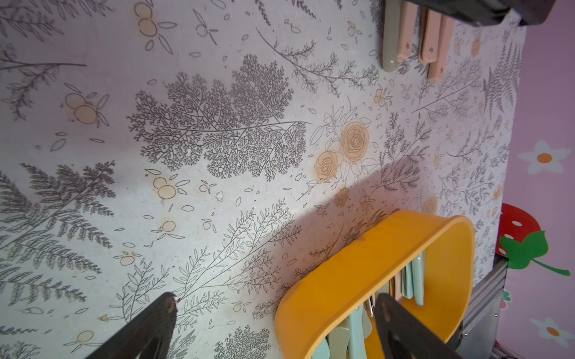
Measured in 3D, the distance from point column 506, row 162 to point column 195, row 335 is 56.8 centimetres.
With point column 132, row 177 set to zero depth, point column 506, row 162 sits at 24.6 centimetres.
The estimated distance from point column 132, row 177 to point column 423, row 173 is 32.5 centimetres.
